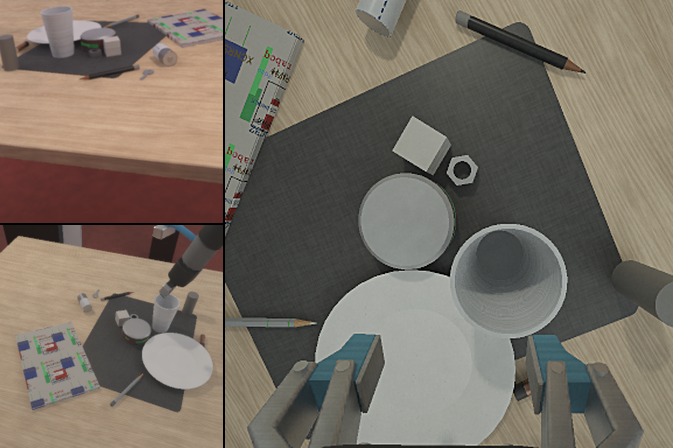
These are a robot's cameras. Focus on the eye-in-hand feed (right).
Depth-wise, along the approach, the cube lies in front of the fingers by 161 mm.
Compared with the jaws, the pencil located at (248, 323) is off to the left.
In its own frame, the gripper should go toward the can located at (407, 220) by 51 mm to the left and 1 mm up.
Seen from the wrist camera, the cube sits off the gripper axis vertically, at 61 mm up.
Relative to the end effector, the cube falls on the left.
In the wrist view, the vertical jog that puts the tool tip in line with the nut is 43 mm up.
The left/right displacement of the pen located at (515, 42) relative to the tool tip is 44 mm to the right.
